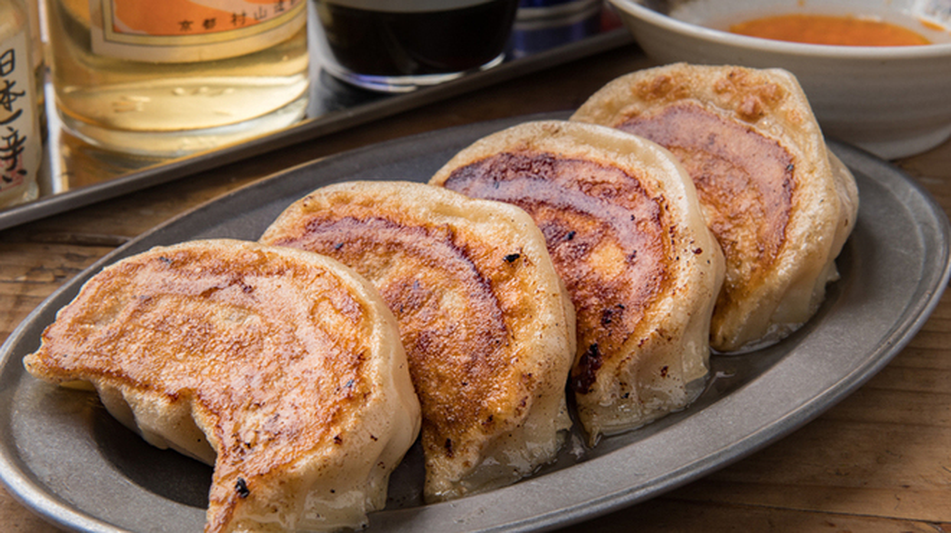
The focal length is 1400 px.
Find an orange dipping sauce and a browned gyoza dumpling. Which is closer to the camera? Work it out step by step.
Orange dipping sauce: pixel (829, 30), depth ≈ 46.1 cm
Browned gyoza dumpling: pixel (613, 260), depth ≈ 33.3 cm
Compare the depths: 33.3 < 46.1
Closer: browned gyoza dumpling
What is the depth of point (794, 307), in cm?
34.8
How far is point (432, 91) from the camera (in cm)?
46.1
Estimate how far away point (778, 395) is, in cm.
31.1
